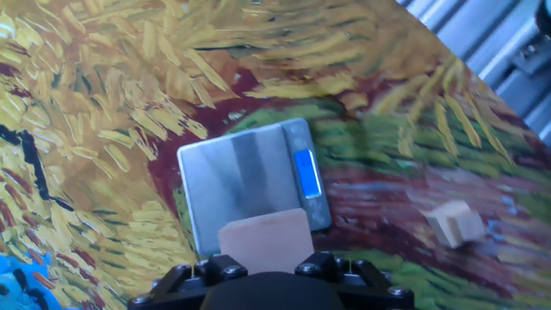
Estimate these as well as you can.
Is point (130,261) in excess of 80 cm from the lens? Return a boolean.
false
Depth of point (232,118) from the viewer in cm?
approximately 37.6 cm
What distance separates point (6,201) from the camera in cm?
approximately 37.3 cm
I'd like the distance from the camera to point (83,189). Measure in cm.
approximately 37.3 cm
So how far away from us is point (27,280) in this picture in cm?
approximately 36.5 cm
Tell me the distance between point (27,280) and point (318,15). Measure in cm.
approximately 37.5 cm
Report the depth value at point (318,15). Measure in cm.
approximately 38.3 cm
